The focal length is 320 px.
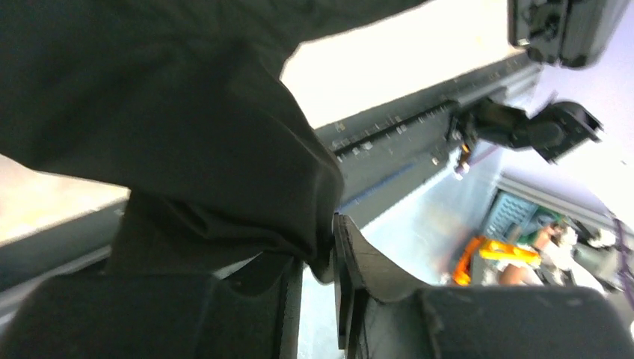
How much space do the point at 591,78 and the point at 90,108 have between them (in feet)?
2.751

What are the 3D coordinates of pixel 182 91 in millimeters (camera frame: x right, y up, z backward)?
(-71, 44, -163)

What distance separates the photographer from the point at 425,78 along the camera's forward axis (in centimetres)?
37.2

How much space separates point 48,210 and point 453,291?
0.644ft

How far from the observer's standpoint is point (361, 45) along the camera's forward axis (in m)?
0.272

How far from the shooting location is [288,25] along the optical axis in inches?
8.17

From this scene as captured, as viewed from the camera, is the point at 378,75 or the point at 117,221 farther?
the point at 378,75

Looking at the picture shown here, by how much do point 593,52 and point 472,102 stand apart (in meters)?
0.223

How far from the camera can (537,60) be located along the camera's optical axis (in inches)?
23.38

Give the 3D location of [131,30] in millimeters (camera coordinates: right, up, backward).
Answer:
(-89, 70, -149)

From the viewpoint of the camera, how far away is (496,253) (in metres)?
0.829

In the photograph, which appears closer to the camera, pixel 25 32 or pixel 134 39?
pixel 25 32

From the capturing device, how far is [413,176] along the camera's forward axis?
45.0cm

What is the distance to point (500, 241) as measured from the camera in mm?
871

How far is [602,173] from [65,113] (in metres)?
0.550

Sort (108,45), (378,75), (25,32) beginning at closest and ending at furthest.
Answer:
1. (25,32)
2. (108,45)
3. (378,75)

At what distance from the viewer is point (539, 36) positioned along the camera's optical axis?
1.693ft

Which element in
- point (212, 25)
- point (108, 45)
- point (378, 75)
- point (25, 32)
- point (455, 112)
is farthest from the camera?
point (455, 112)

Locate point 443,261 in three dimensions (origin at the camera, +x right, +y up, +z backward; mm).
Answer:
(297, -200, -788)

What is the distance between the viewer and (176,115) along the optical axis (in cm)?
15.9

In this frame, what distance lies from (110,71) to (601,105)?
33.02 inches

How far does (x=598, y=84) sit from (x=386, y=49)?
605mm

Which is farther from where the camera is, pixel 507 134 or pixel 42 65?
pixel 507 134
